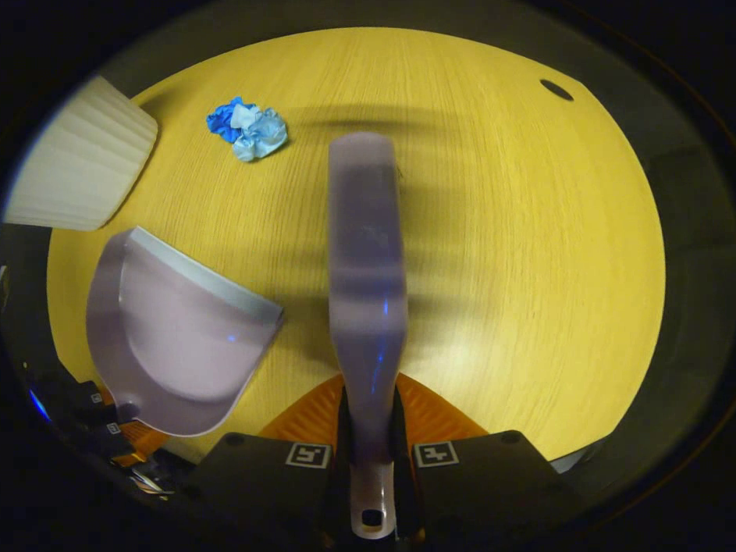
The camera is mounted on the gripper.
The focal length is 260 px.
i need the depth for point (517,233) 6.2 in.
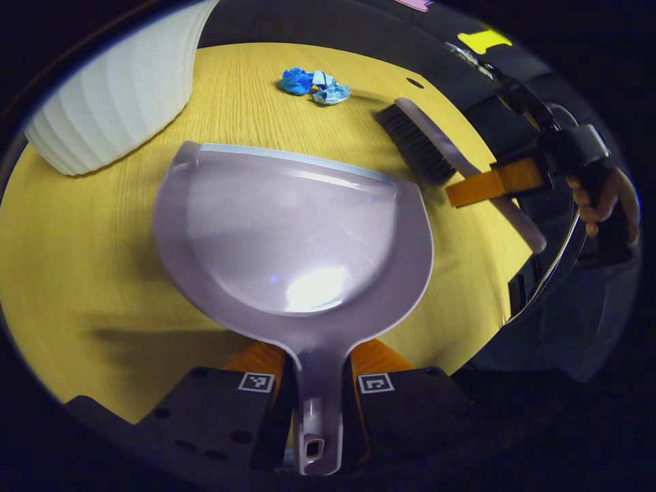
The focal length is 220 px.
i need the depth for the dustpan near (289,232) 5.9 in.
